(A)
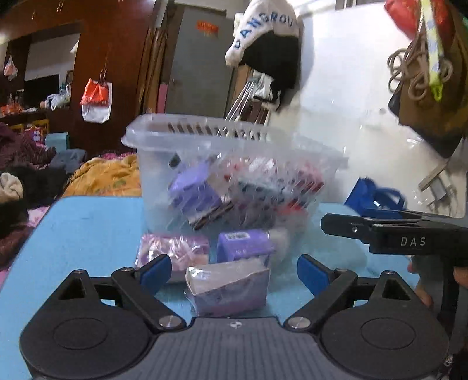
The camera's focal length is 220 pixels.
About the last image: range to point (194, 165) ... 21.1 centimetres
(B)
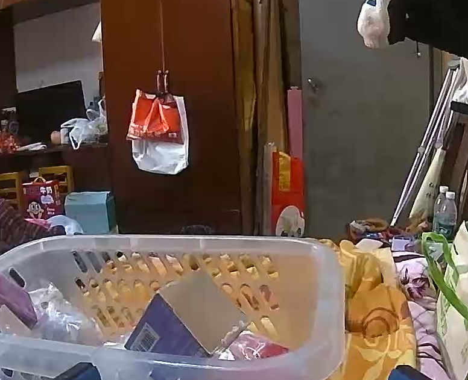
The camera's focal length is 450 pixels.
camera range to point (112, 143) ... 261.6 centimetres
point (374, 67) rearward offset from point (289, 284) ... 215.5 centimetres
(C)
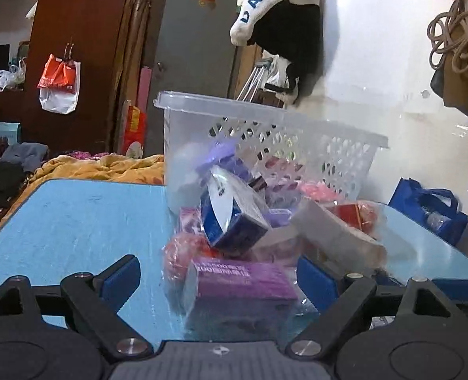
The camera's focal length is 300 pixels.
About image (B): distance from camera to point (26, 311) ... 29.9 centimetres
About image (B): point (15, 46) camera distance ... 315.5 centimetres
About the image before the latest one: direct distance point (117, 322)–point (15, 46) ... 344.4 centimetres
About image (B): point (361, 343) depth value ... 89.6 centimetres
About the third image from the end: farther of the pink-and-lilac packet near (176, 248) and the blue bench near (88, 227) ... the blue bench
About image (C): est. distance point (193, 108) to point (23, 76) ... 254.7 centimetres
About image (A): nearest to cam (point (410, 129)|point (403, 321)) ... point (403, 321)
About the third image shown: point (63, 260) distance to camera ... 20.3 centimetres
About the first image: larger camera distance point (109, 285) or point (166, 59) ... point (166, 59)
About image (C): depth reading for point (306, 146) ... 30.8 centimetres
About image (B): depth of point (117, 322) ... 40.1 centimetres
